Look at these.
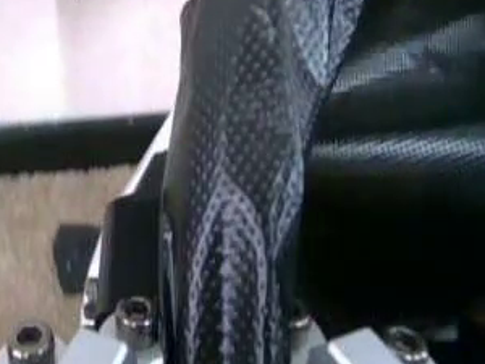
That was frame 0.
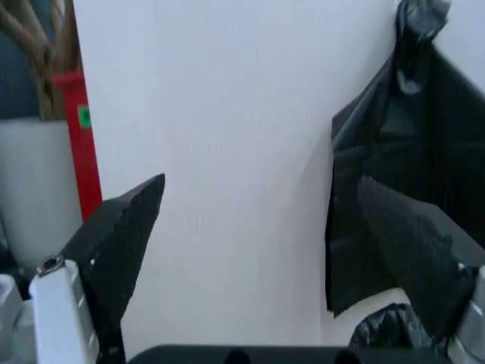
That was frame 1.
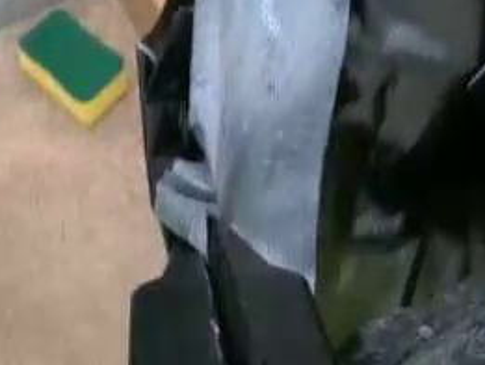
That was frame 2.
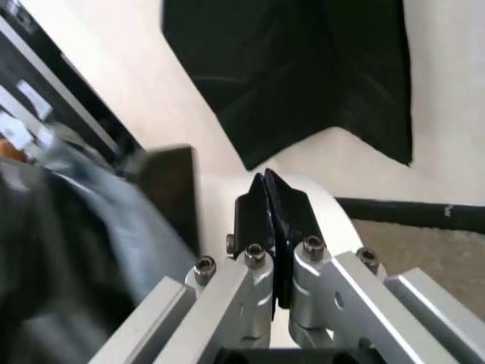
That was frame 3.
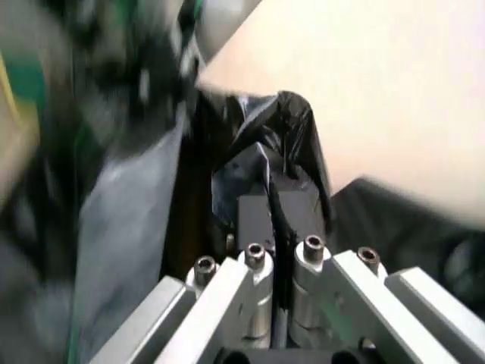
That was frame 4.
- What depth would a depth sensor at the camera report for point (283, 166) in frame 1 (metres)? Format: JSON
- {"result_m": 0.477}
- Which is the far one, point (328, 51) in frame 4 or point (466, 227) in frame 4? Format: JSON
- {"result": "point (328, 51) in frame 4"}
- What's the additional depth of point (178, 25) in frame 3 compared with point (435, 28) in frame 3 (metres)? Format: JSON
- {"result_m": 0.069}
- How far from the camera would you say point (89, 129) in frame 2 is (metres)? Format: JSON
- {"result_m": 0.607}
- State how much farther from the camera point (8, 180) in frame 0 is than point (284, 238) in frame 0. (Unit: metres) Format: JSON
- {"result_m": 0.405}
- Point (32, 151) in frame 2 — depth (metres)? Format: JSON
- {"result_m": 0.586}
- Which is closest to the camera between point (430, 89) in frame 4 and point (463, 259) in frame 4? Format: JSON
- {"result": "point (463, 259) in frame 4"}
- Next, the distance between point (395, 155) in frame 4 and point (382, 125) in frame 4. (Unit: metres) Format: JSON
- {"result_m": 0.046}
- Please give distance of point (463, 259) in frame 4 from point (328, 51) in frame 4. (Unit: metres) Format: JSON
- {"result_m": 0.356}
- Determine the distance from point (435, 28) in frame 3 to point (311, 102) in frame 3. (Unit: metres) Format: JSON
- {"result_m": 0.159}
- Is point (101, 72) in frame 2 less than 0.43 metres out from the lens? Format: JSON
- {"result": false}
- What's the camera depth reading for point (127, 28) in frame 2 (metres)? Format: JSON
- {"result_m": 0.682}
